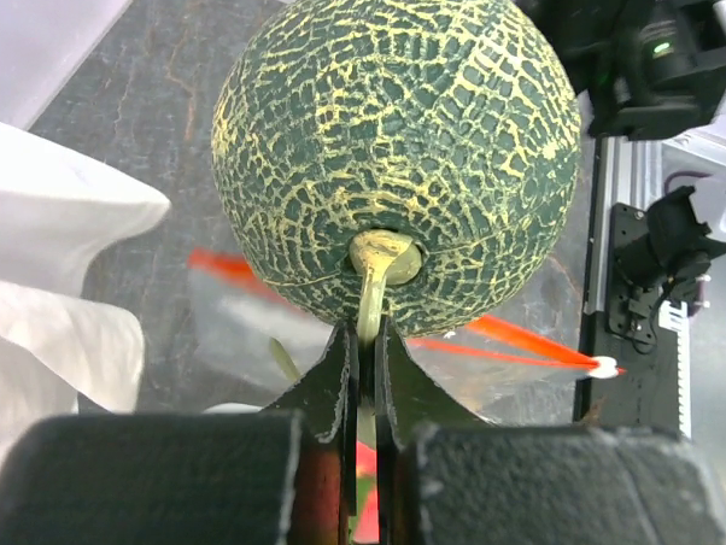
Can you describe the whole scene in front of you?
A round, dark green object with a yellow net-like pattern, resembling a melon, is in front of my gripper, with its pale stem between the dark fingers. Behind it is a grey surface with a clear, orange-edged bag-like item on it. White material lies to the left, and black mechanical parts and a metal rail are on the right.
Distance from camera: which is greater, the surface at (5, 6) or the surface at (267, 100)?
The surface at (5, 6).
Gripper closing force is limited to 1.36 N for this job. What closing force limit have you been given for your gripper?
1.36 N
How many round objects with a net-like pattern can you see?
There is one round object with a net-like pattern.
